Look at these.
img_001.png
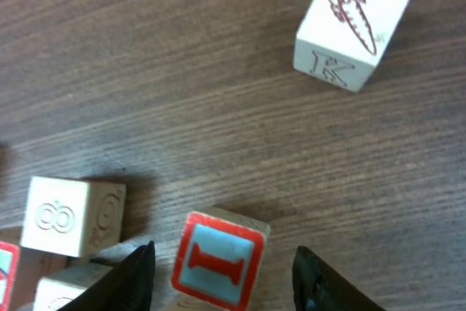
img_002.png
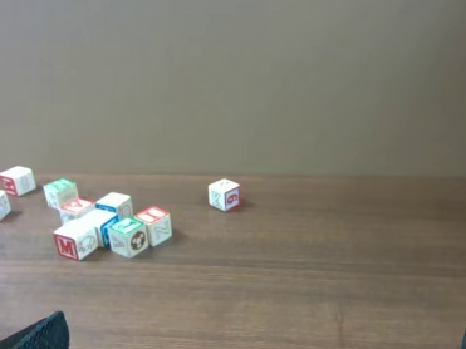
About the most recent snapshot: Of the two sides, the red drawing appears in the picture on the left.
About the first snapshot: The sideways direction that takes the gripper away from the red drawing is left.
